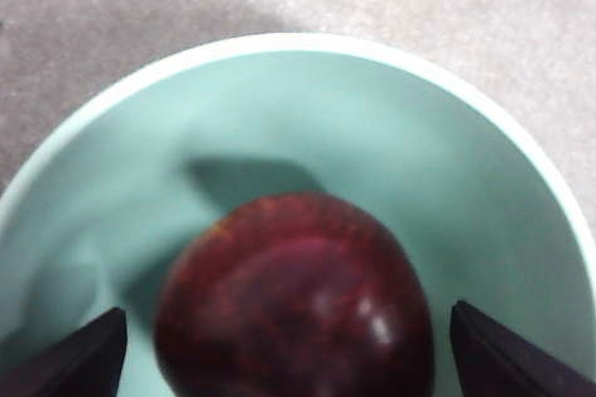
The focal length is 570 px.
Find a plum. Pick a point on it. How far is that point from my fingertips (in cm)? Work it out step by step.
Where the fingertips would meet: pixel (295, 320), depth ≈ 12.3 cm
Plum: pixel (294, 342), depth ≈ 10.5 cm
Forward = object depth − fingertip depth = 10.5 − 12.3 = -1.8 cm
Right of the fingertips ≈ 0.0 cm
Down from the fingertips ≈ -0.1 cm
Distance = √(forward² + right² + down²) = √((-1.8)² + 0.0² + (-0.1)²) = 1.8 cm
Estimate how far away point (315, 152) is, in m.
0.148
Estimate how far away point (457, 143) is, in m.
0.123
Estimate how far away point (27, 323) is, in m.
0.113
